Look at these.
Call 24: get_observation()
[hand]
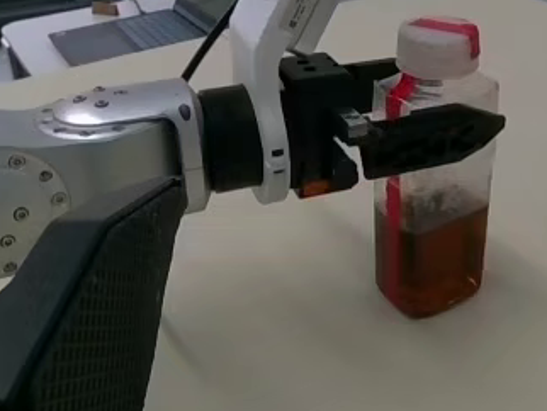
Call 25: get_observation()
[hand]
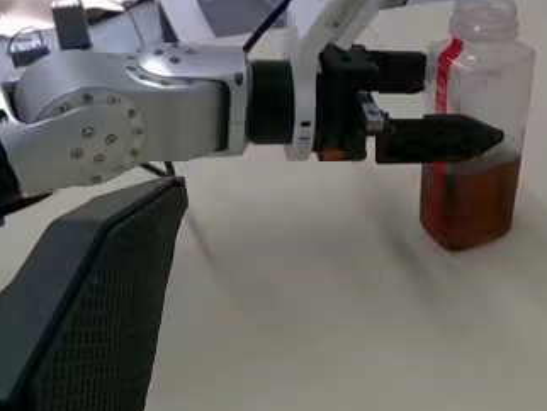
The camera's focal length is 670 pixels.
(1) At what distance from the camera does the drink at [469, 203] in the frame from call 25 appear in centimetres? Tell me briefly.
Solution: Somewhere near 39.0 cm.
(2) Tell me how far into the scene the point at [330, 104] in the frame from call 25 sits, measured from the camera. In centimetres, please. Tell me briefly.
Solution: Maybe 34.7 cm.
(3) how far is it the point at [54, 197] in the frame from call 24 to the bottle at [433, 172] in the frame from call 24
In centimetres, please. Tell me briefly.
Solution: 16.4 cm or so.
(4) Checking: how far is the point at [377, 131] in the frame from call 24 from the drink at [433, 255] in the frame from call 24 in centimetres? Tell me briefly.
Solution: 9.1 cm
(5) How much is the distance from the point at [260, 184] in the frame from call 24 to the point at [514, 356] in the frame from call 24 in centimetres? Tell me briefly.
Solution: 15.9 cm
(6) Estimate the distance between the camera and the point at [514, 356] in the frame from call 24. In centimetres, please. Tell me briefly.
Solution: 33.5 cm or so.
